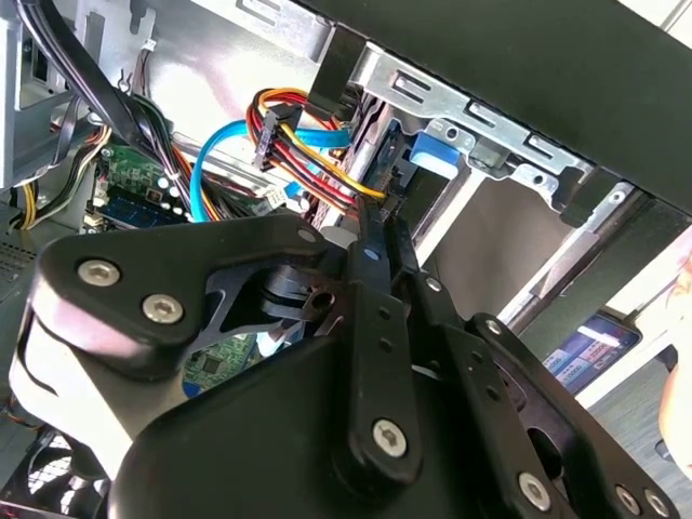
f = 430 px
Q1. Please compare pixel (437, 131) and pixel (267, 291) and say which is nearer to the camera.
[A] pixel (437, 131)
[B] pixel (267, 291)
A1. [B]

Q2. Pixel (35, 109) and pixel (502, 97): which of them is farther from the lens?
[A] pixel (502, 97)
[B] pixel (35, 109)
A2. [B]

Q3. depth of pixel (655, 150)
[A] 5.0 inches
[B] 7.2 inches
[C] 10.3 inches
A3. [A]

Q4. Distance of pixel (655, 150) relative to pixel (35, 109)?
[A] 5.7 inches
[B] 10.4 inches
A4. [B]

